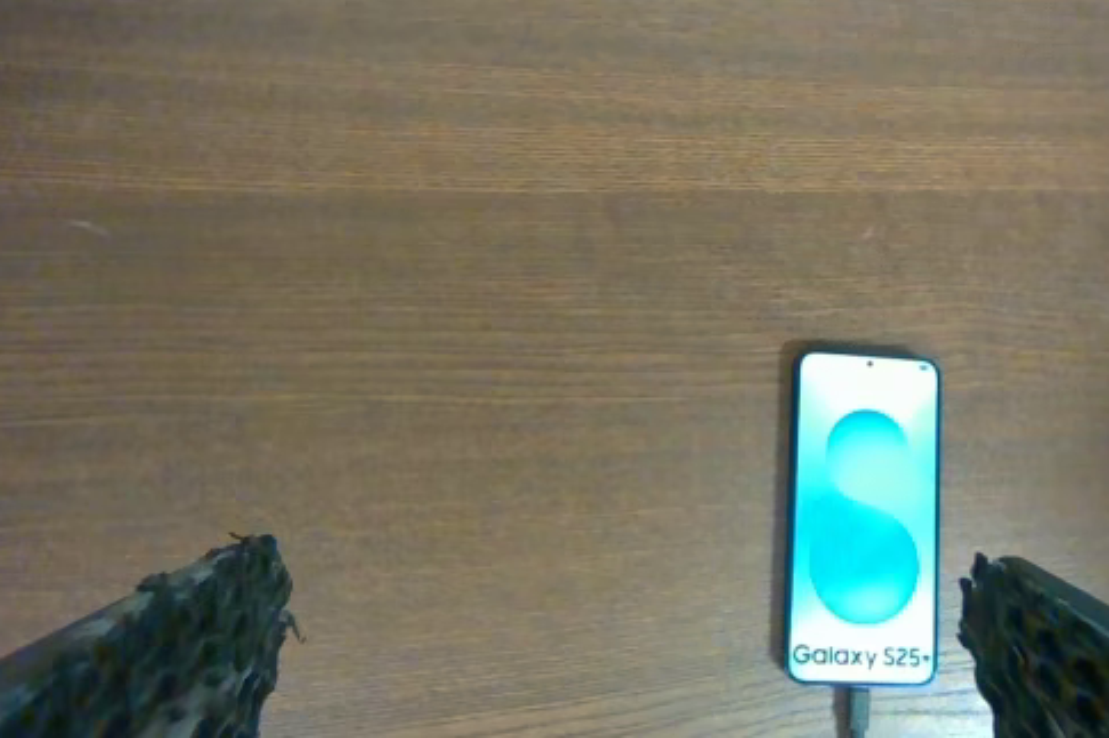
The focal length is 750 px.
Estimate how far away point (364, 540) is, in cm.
33.8
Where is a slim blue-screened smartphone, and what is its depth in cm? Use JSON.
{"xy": [870, 394], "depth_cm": 37.1}
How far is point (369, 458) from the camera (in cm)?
34.3
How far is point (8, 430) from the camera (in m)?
0.324
